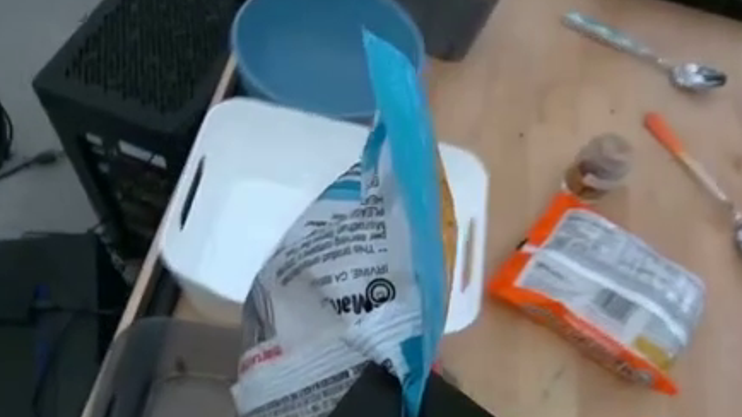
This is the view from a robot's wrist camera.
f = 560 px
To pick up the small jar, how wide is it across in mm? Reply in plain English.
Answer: Something like 41 mm.
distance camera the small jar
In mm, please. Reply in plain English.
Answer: Somewhere near 447 mm.
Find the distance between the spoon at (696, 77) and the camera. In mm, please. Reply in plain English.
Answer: The spoon at (696, 77) sits about 559 mm away.
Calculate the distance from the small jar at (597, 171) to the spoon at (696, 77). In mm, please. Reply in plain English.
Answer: Roughly 226 mm.
